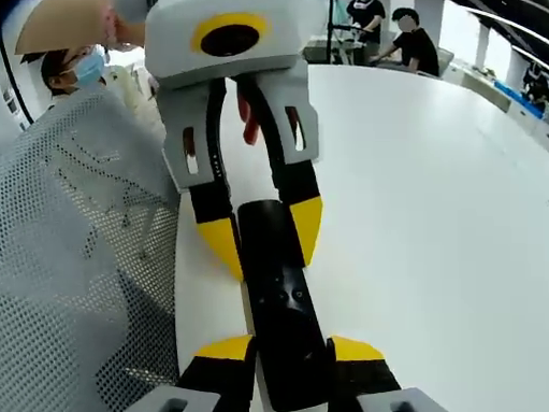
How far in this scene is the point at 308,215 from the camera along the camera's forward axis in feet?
0.47

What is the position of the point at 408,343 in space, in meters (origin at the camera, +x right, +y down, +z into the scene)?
(0.086, 0.087, 0.107)

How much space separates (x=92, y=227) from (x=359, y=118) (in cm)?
36.3

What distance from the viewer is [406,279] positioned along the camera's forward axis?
0.14m

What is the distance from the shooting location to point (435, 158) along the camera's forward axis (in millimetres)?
241

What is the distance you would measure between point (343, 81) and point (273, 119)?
462mm

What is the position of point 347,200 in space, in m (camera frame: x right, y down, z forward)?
(0.066, -0.005, 0.197)

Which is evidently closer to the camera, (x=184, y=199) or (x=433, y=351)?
(x=433, y=351)

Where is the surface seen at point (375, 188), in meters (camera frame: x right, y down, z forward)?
(0.098, -0.018, 0.206)

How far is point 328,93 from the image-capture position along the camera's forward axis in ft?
1.33

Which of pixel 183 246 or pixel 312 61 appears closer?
pixel 183 246

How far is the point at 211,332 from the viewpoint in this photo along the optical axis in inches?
4.93

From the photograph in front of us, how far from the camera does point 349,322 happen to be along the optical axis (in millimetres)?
124

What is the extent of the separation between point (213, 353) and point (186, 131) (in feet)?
0.39

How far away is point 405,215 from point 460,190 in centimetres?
10.3

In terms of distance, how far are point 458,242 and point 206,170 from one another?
0.21 metres

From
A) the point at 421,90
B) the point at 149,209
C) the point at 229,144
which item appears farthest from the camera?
the point at 421,90

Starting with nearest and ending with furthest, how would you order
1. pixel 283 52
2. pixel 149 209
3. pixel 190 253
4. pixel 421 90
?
pixel 283 52
pixel 190 253
pixel 149 209
pixel 421 90

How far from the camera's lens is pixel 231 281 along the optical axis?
0.15 meters

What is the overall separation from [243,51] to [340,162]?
0.580 ft

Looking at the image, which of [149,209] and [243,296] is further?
[149,209]

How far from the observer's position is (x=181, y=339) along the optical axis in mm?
122

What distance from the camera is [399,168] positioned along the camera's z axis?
0.23 meters
